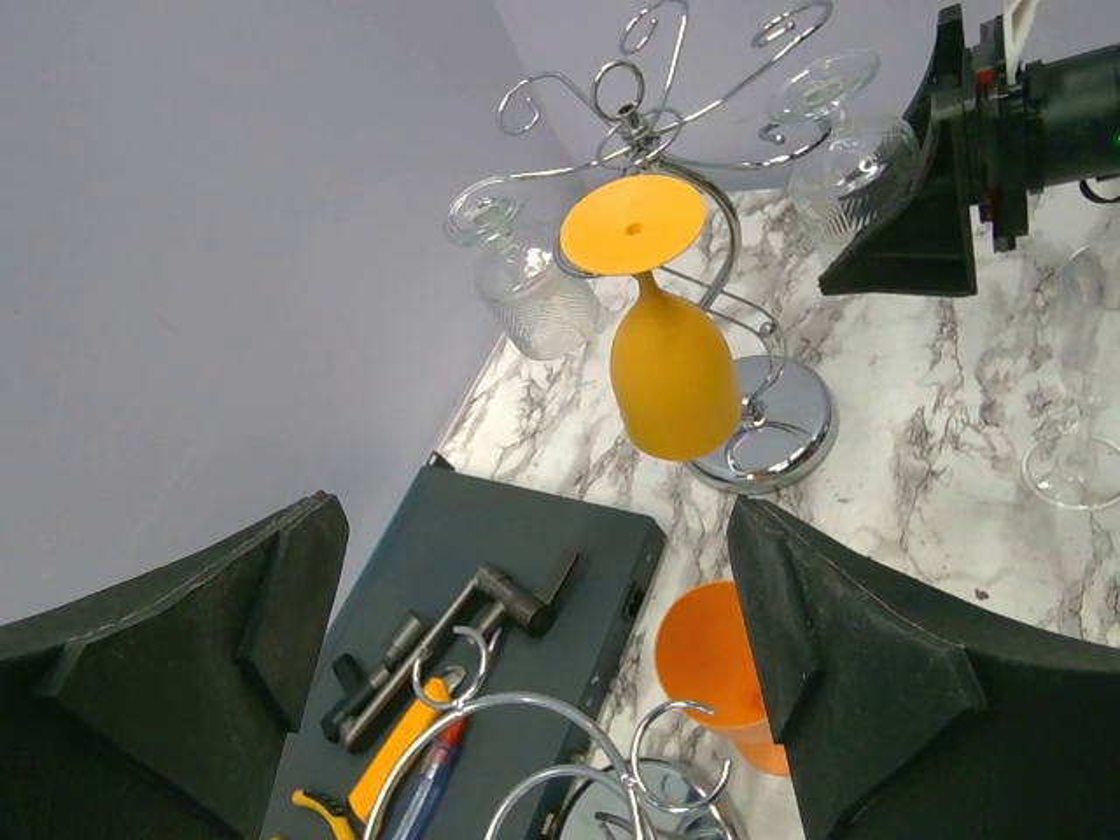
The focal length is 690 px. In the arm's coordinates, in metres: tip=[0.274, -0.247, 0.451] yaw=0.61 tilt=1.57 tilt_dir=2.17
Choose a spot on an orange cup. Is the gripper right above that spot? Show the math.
Orange cup: at (702, 651)
Going straight down, the gripper lands at: (832, 838)
Error right in the image ~ -0.040 m
Error up in the image ~ 0.090 m
Image right, in the arm's axes = (cos(yaw), sin(yaw)) = (cos(0.61), sin(0.61)) = (0.820, 0.573)
Image up, in the arm's axes = (-sin(yaw), cos(yaw)) = (-0.573, 0.820)
Move = error right * image right + error up * image up = -0.040 * (0.820, 0.573) + 0.090 * (-0.573, 0.820) = (-0.084, 0.051) m
Target = tip + move = (0.274, -0.247) + (-0.084, 0.051) = (0.190, -0.196) m
Distance to move = sqrt((-0.084)**2 + 0.051**2) = 0.098 m
Lined up (within 0.02 m)? 0.098 >= 0.02, so no
